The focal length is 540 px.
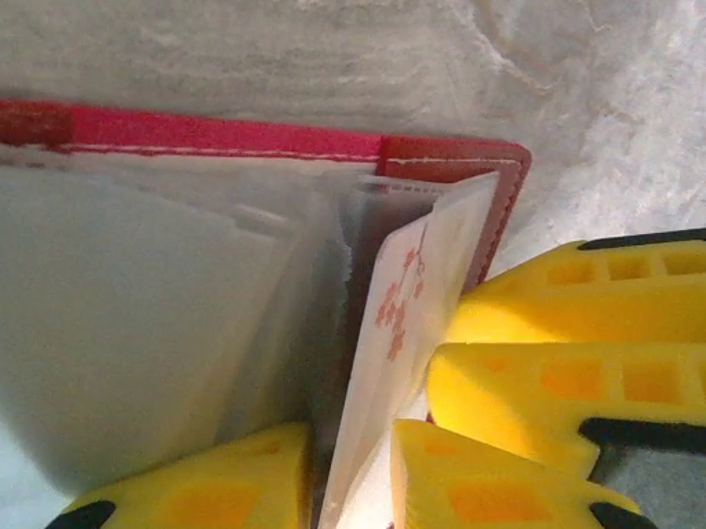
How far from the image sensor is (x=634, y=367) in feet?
0.299

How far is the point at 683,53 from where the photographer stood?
0.651 feet

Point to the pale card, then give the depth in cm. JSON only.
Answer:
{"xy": [412, 288], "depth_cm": 9.6}

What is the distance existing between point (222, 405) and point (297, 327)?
1.6cm

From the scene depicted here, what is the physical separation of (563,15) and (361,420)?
0.093 metres

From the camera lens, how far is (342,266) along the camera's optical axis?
87 mm

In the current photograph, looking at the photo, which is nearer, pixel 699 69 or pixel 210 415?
pixel 210 415

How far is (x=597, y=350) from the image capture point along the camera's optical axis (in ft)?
0.313

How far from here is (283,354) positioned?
86 mm

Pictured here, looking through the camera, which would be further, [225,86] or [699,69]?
[699,69]

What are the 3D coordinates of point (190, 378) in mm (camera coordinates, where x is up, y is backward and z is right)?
(-15, -73, -22)

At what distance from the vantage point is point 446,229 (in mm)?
101

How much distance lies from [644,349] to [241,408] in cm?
6.7

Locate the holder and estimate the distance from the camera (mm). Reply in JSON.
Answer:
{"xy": [447, 163], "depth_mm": 100}

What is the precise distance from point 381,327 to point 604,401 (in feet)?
0.120

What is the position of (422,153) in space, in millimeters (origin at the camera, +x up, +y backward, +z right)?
(19, -93, 12)

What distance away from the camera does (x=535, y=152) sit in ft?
0.436

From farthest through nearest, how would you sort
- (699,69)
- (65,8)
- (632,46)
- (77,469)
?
1. (699,69)
2. (632,46)
3. (77,469)
4. (65,8)

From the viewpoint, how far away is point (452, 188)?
0.103m
